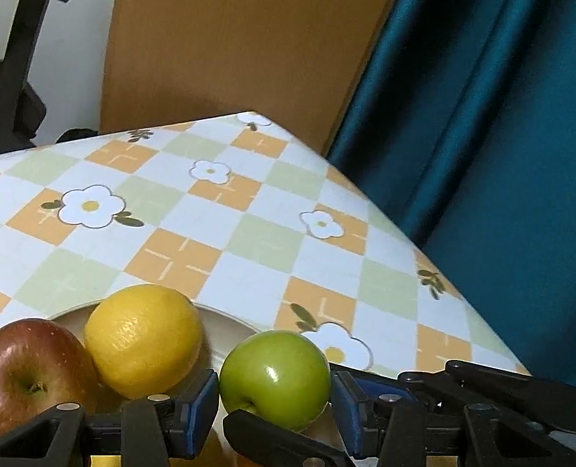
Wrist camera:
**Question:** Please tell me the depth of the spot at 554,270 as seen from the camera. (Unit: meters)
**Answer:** About 0.334 meters.

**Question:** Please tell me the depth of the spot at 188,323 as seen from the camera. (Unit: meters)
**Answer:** About 0.199 meters.

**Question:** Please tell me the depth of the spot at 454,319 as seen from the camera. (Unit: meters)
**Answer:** About 0.344 meters.

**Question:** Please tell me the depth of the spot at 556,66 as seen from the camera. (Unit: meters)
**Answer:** About 0.295 meters.

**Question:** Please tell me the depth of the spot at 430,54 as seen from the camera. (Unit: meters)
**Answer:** About 0.477 meters.

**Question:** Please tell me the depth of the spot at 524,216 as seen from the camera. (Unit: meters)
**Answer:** About 0.352 meters.

